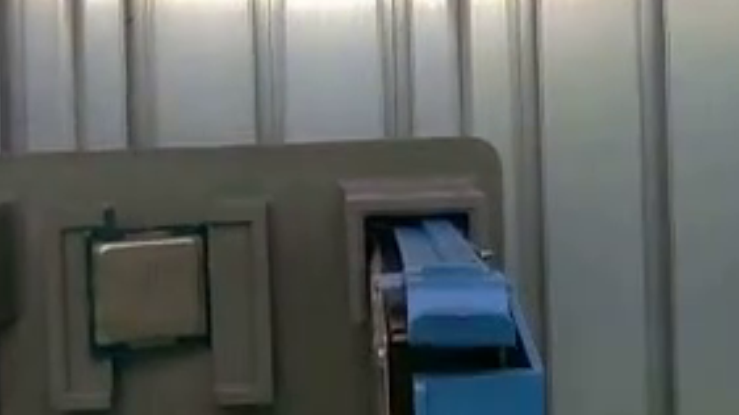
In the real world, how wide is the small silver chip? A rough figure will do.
33 mm
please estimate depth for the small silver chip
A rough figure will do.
307 mm
